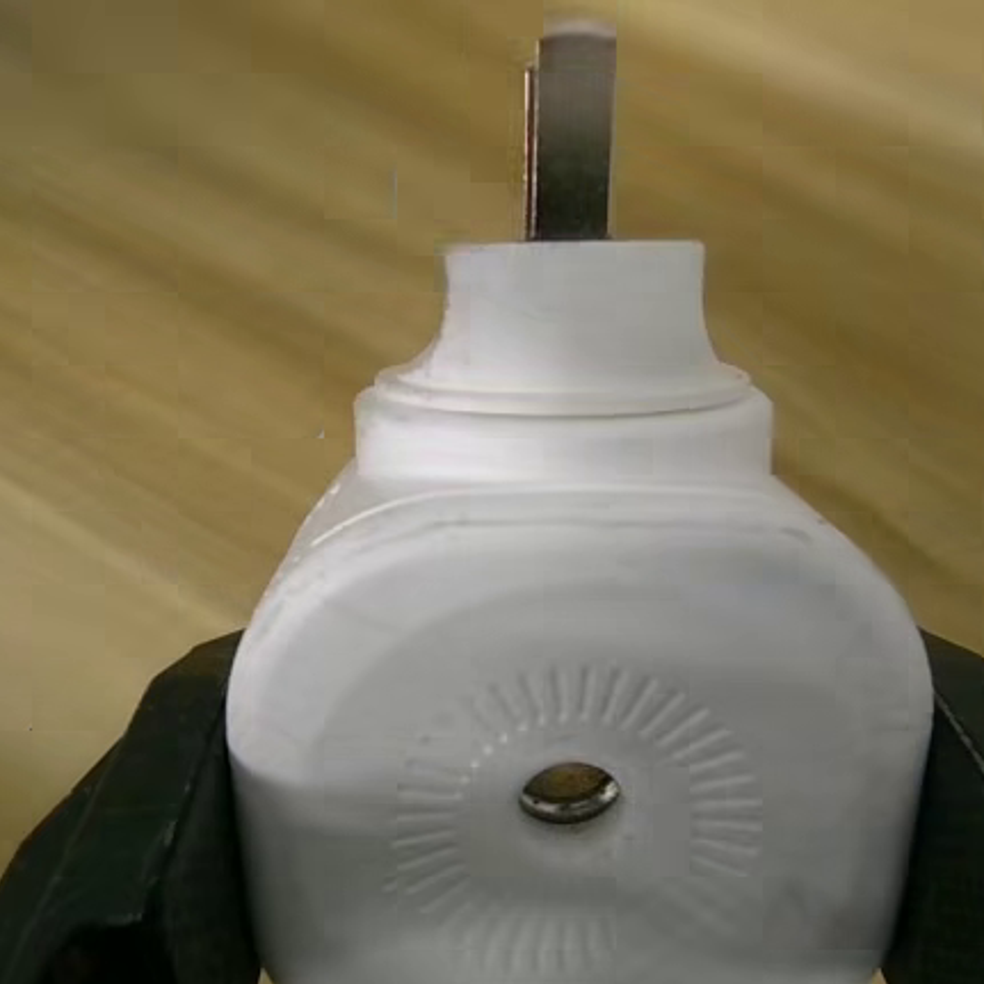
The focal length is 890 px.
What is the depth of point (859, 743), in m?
0.068
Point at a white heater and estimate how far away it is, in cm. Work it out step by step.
Pixel: (574, 800)
Edges: (341, 478), (922, 759)
Span in the image = √((922 − 341)² + (759 − 478)²) = 645 px
Real span ≈ 5.3 cm
Distance = focal length × real span ÷ span in the image = 890 × 5.3 ÷ 645 = 7.3 cm
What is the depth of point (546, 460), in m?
0.066
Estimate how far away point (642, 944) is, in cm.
7.4
